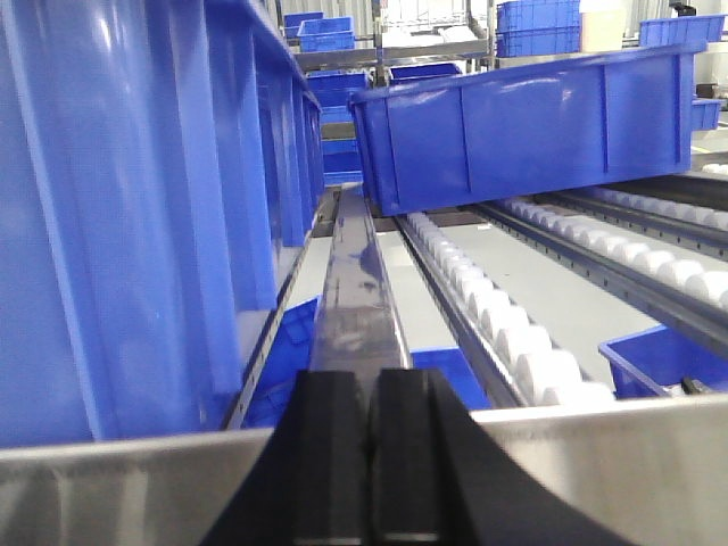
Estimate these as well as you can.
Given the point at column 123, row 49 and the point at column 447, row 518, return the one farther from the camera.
the point at column 123, row 49
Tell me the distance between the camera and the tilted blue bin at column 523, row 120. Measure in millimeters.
745mm
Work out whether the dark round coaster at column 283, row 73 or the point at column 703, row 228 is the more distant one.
There isn't a dark round coaster in this view.
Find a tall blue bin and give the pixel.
column 126, row 205
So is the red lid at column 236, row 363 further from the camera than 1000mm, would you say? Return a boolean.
I don't see the red lid anywhere in the frame.
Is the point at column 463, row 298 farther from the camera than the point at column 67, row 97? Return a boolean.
true
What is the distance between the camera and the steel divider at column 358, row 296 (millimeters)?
307mm
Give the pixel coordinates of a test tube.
I don't see the test tube anywhere in the frame.
